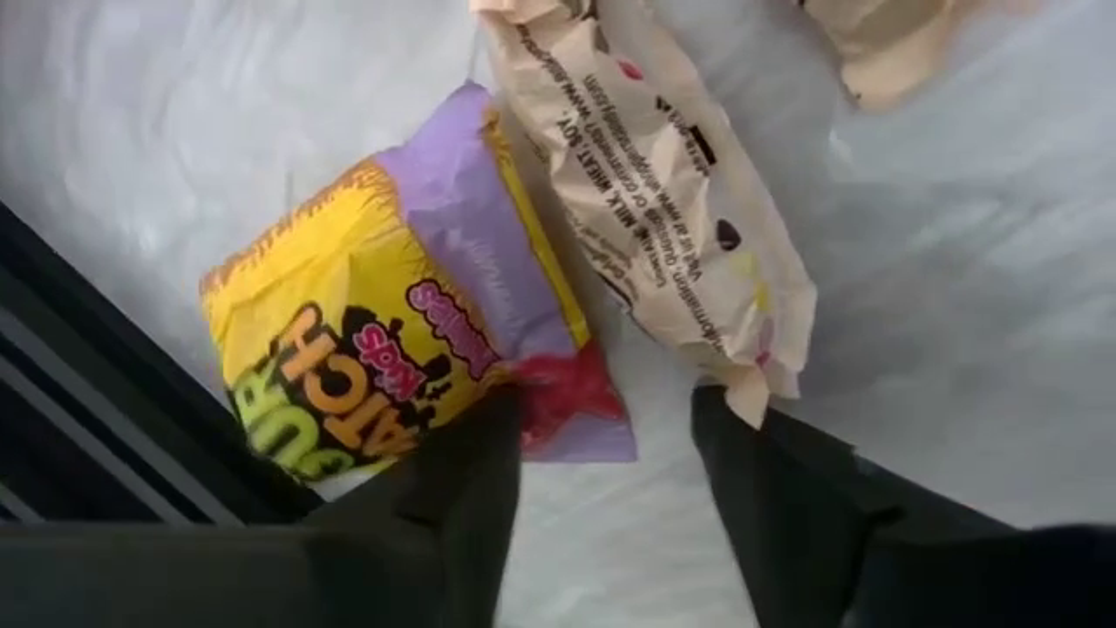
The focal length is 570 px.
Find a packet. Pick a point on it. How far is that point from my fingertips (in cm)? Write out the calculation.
Where the fingertips would meet: at (615, 417), depth ≈ 11.0 cm
Packet: at (672, 215), depth ≈ 7.5 cm
Forward = object depth - fingertip depth = 7.5 - 11.0 = -3.5 cm
Right of the fingertips ≈ 0.4 cm
Down from the fingertips ≈ -3.3 cm
Distance = √(forward² + right² + down²) = √((-3.5)² + 0.4² + (-3.3)²) = 4.8 cm
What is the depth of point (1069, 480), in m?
0.094
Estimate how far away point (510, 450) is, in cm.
8.9
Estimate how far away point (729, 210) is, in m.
0.076
